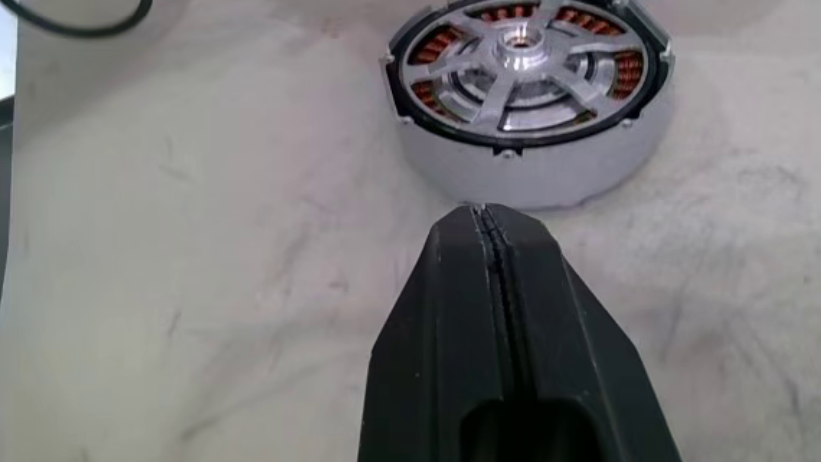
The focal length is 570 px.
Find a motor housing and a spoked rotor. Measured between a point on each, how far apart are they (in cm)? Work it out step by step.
Motor housing: at (530, 141), depth ≈ 16.3 cm
Spoked rotor: at (519, 68), depth ≈ 18.4 cm
Gap in the image plane ≈ 2.5 cm
Depth gap = 18.4 − 16.3 = 2.1 cm
Total distance = √(gap in the image plane² + depth gap²) = √(2.5² + 2.1²) = 3.3 cm
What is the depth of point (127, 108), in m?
0.239
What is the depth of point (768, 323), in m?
0.139
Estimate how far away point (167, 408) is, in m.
0.149
